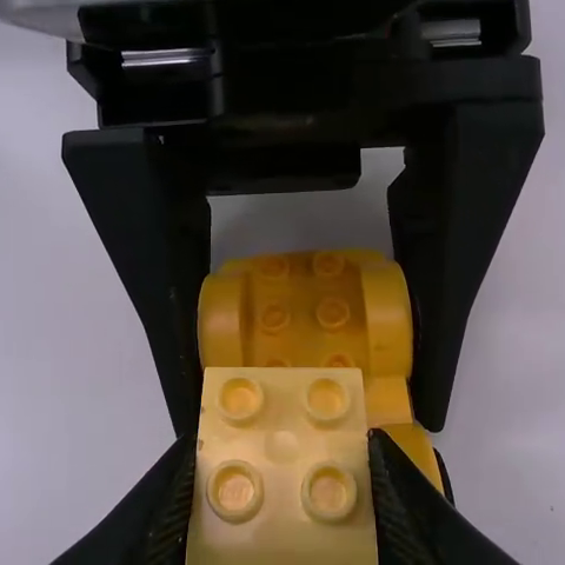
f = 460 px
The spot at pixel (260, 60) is 3 inches above the work surface.
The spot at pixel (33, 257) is 0 inches above the work surface.
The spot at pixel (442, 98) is 3 inches above the work surface.
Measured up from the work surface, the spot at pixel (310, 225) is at 0 inches.
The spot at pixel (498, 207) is 2 inches above the work surface.
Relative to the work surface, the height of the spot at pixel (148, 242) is 2 inches.
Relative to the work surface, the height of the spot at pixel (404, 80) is 3 inches.
